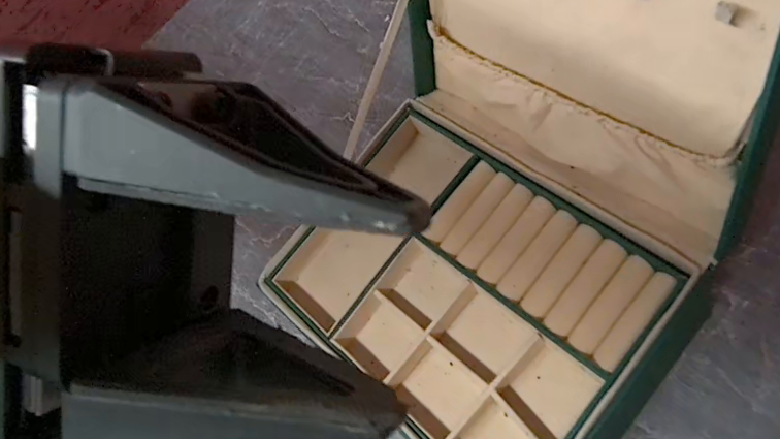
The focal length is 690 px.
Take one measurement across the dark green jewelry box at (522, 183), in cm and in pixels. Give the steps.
Physical size: about 23.0 cm
Endpoints: (378, 138), (728, 249)
Size in the image = sqrt((728 - 378)^2 + (249 - 138)^2) = 367 px
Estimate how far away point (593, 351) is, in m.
0.38
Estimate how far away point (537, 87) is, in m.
0.43
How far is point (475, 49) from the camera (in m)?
0.46
